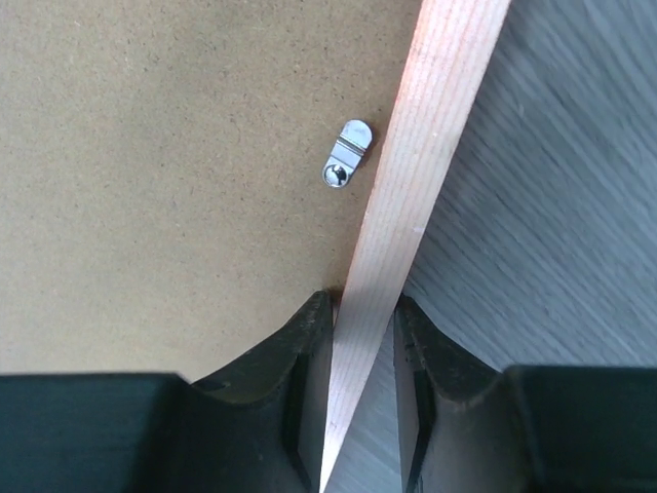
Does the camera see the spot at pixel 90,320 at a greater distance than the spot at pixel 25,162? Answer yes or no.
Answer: Yes.
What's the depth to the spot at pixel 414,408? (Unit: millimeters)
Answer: 82
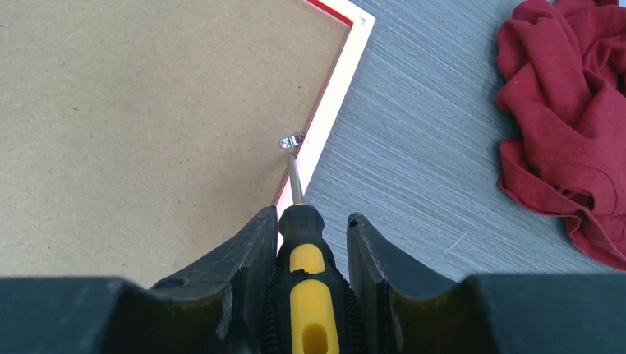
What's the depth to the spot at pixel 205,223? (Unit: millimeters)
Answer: 243
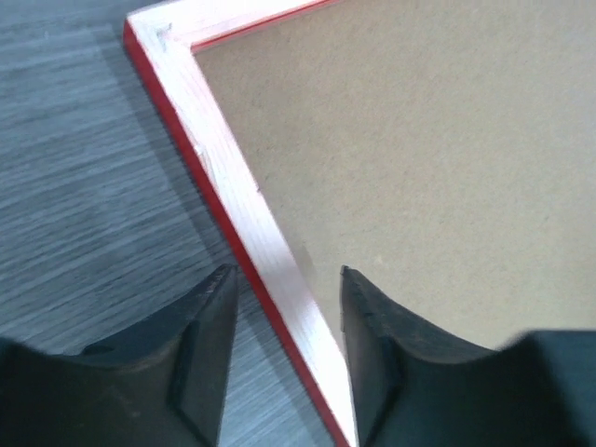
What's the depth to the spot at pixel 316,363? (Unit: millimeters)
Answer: 170
